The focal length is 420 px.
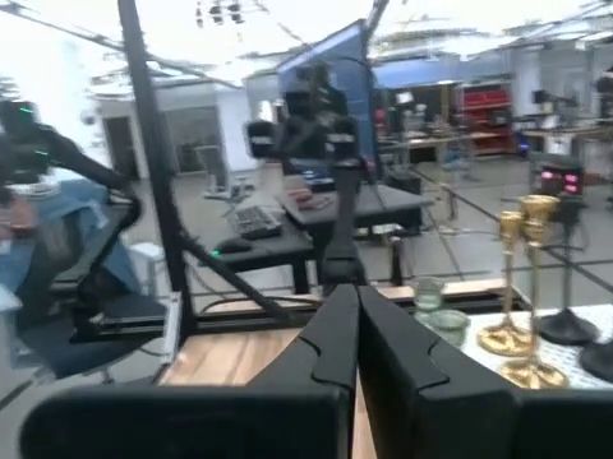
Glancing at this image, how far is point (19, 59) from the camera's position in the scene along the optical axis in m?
3.847

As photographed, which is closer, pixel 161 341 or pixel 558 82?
pixel 161 341

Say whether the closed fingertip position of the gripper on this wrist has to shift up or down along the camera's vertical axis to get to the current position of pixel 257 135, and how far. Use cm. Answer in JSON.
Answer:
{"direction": "up", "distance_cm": 17.6}

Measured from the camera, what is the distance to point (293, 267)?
1.355 metres

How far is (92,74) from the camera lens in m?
4.306

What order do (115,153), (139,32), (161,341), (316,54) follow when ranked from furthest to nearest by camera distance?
(115,153), (316,54), (161,341), (139,32)

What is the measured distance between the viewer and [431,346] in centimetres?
7.1

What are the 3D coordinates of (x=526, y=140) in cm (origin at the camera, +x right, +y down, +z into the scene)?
(265.2, -106.6, 492.5)

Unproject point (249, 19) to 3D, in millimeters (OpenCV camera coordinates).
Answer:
(-607, -2255, 4492)

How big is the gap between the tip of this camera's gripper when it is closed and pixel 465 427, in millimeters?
63

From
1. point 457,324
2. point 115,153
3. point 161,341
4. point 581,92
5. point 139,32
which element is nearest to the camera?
point 457,324

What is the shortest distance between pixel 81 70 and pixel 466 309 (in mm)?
4576

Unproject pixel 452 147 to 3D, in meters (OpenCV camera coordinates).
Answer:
(1.764, -0.991, 4.974)

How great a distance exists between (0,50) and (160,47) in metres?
1.405

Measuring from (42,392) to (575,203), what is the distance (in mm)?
2581

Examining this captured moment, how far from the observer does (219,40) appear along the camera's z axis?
4.504m

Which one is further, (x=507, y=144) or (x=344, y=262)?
(x=507, y=144)

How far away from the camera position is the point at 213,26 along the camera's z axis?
447.3 cm

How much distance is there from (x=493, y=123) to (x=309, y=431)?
5.507 m

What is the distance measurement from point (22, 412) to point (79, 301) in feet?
5.303

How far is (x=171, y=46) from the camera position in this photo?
14.710 ft

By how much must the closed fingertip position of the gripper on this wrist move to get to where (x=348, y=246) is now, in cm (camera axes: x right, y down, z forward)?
(7.7, 1.8, 79.5)

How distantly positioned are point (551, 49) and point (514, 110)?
30.02 inches

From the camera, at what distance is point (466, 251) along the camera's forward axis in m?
3.723

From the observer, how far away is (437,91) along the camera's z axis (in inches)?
190.34

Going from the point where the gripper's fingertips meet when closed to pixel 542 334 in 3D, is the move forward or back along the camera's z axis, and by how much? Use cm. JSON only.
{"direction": "forward", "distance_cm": 38.9}

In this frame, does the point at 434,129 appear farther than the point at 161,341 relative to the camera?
Yes
